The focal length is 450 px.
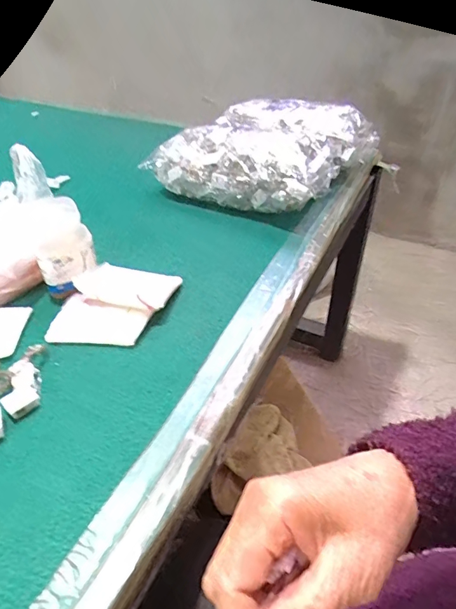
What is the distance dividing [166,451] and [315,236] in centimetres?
37.6

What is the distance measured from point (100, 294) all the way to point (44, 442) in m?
0.18

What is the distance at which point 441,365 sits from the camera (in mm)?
1241

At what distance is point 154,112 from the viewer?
189.2cm

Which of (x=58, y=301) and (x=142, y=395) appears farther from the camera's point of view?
(x=58, y=301)

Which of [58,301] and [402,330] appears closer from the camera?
[58,301]

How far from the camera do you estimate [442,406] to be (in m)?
1.14

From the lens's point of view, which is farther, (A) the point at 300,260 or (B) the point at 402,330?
(B) the point at 402,330

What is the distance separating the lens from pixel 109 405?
0.41 m

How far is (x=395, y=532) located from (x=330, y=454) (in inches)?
27.25

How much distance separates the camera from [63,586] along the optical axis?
303 mm

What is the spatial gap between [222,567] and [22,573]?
186 mm

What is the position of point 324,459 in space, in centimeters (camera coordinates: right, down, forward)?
(18.7, 30.1, 86.5)

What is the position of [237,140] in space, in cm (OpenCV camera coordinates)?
(1.5, -24.6, 66.7)

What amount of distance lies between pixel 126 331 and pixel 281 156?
13.14 inches

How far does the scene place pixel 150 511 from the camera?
1.117ft

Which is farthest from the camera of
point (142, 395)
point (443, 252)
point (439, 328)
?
point (443, 252)

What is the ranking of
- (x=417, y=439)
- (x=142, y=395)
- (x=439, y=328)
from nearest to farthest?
(x=417, y=439) < (x=142, y=395) < (x=439, y=328)

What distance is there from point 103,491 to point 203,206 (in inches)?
18.51

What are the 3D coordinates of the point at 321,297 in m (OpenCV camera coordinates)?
(0.287, -0.022, 1.366)

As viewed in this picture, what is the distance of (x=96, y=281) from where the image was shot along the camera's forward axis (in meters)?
0.52

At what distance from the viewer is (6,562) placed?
0.31m

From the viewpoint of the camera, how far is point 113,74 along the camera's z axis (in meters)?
1.92
